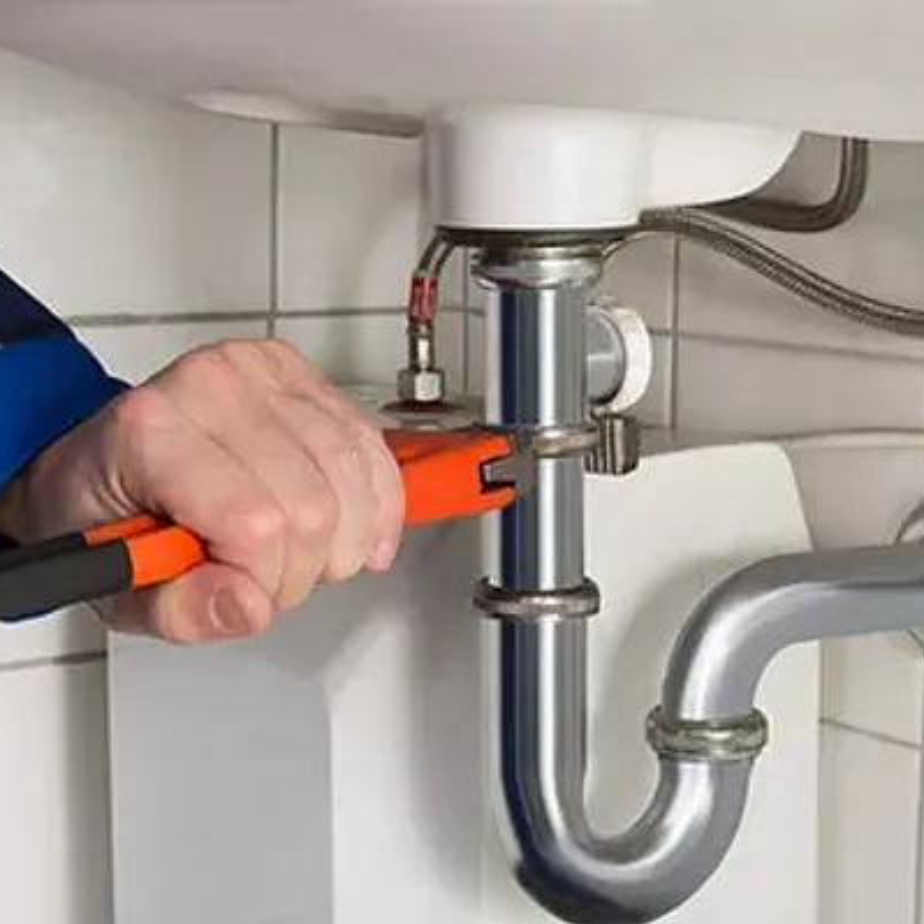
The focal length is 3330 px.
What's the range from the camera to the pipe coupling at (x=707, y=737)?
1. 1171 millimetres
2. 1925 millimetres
1
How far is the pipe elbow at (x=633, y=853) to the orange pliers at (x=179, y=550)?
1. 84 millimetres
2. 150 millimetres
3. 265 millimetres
3
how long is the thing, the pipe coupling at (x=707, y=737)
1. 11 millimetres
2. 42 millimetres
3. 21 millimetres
2
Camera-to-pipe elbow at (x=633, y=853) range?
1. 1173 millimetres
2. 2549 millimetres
1
